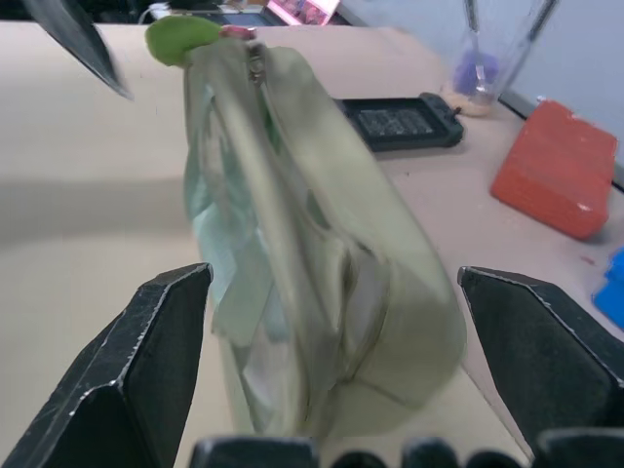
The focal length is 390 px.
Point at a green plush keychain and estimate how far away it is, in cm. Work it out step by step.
Position in the image: (180, 39)
Edge pixels: (152, 56), (202, 17)
Apparent size = sqrt((202 - 152)^2 + (56 - 17)^2) = 63 px
Actual size: about 4.3 cm
Distance = focal length * actual size / apparent size = 390 * 4.3 / 63 = 26.6 cm
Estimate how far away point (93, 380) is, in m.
0.06
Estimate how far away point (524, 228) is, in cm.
42.9
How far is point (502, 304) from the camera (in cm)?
8.4
